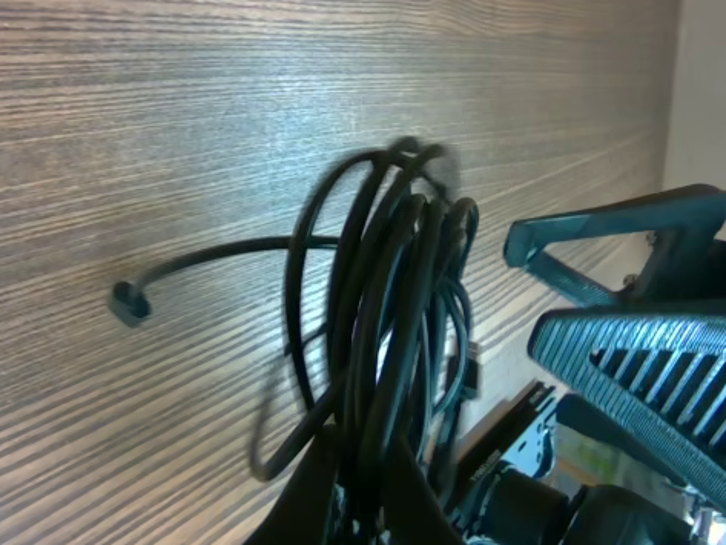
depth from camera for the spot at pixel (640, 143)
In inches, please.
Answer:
25 inches.
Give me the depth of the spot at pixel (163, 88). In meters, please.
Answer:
0.20 meters.
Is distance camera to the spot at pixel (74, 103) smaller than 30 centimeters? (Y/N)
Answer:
Y.
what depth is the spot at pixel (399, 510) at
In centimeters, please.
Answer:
6 centimeters.
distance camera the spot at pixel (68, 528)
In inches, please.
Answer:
8 inches.
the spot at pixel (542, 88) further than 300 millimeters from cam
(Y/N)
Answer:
Y.
